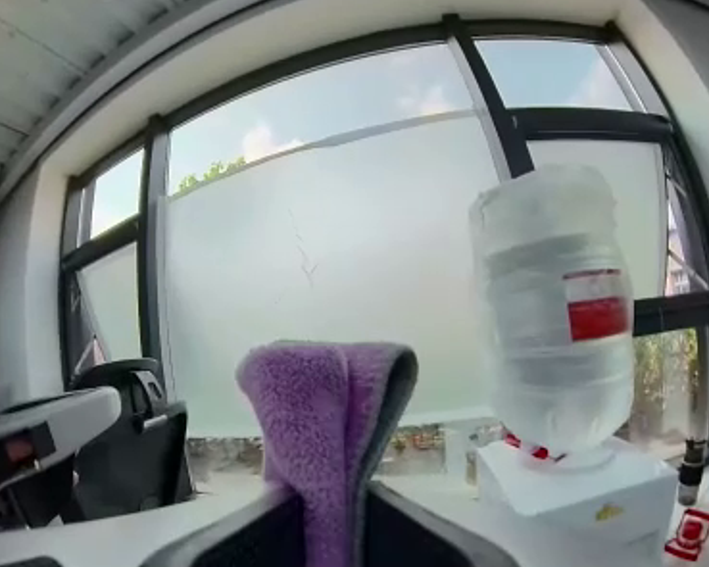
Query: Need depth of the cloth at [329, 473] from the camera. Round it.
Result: 3 in.
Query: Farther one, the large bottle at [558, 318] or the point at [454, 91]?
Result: The point at [454, 91].
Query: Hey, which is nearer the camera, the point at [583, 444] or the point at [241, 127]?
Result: The point at [583, 444].
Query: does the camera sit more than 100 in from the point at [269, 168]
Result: No.
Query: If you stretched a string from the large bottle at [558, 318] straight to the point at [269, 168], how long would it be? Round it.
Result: 51 in.
